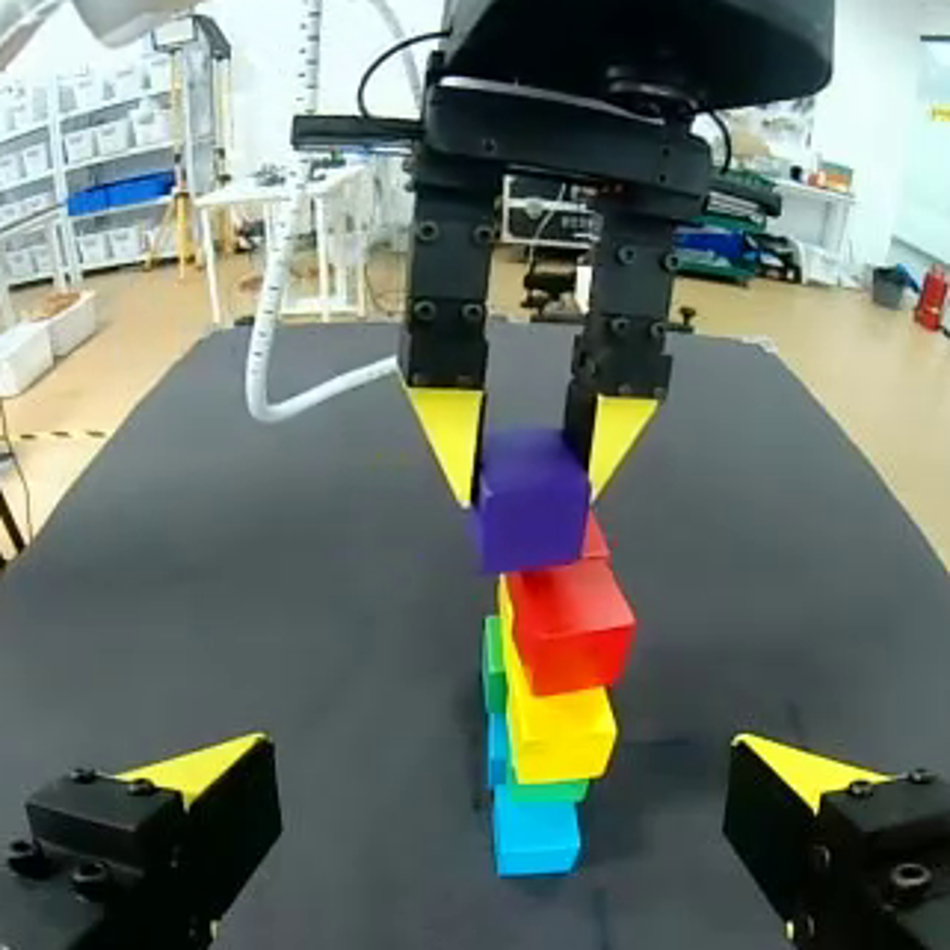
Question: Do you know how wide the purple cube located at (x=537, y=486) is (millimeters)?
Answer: Close to 33 millimeters.

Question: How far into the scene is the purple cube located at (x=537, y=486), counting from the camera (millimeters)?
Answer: 176 millimeters.

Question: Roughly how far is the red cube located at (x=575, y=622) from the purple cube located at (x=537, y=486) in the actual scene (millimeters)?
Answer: That's roughly 43 millimeters.

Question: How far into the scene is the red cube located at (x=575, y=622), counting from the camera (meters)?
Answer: 0.187 meters, roughly.

